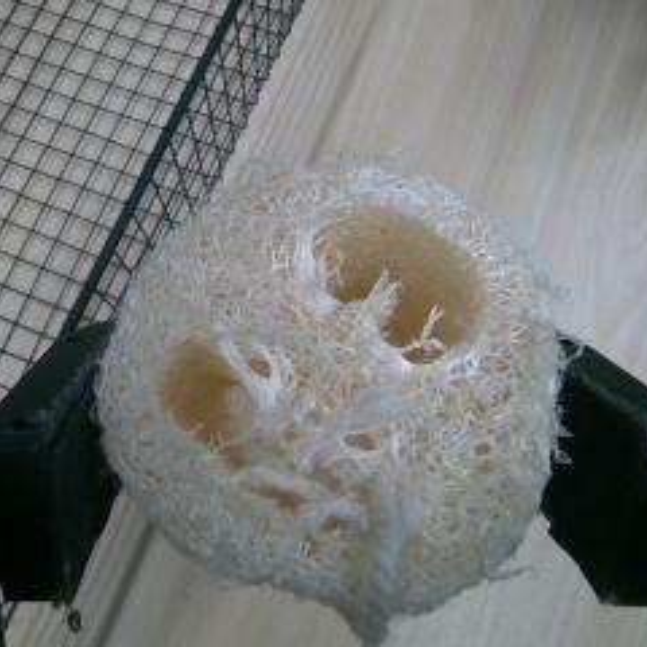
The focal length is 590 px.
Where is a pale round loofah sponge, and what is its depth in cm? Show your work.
Location: (330, 378)
Edge pixels: (129, 288), (547, 477)
Apparent size = √((547 − 129)² + (477 − 288)²) = 459 px
Actual size ≈ 5.7 cm
Depth = focal length × actual size / apparent size = 590 × 5.7 / 459 = 7.3 cm
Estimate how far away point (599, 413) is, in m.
0.076
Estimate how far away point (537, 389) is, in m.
0.071
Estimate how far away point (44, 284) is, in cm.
24.9
